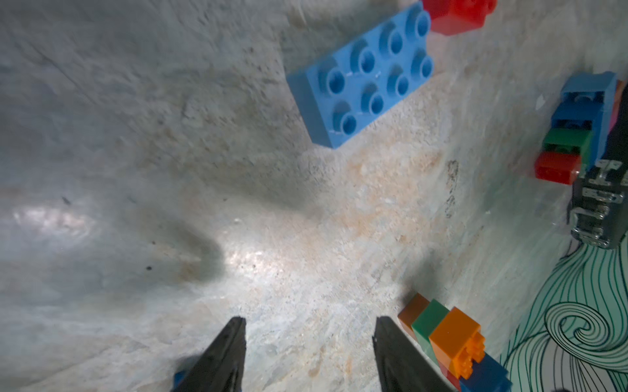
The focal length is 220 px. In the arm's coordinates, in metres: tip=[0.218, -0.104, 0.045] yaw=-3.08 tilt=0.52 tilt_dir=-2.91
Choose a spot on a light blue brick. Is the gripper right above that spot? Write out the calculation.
Light blue brick: at (345, 90)
Where the gripper would land: (277, 271)
Gap right in the picture ≈ 0.027 m
Gap up in the picture ≈ 0.087 m
Picture right, in the arm's axes = (cos(yaw), sin(yaw)) = (cos(-3.08), sin(-3.08)) = (-0.998, -0.062)
Picture up, in the arm's axes = (-sin(yaw), cos(yaw)) = (0.062, -0.998)
Move = gap right × picture right + gap up × picture up = 0.027 × (-0.998, -0.062) + 0.087 × (0.062, -0.998) = (-0.022, -0.088) m
Goal = tip + move = (0.218, -0.104) + (-0.022, -0.088) = (0.196, -0.192) m
Distance to move = √((-0.022)² + (-0.088)²) = 0.091 m
Lined up (within 0.02 m)? 0.091 ≥ 0.02, so no
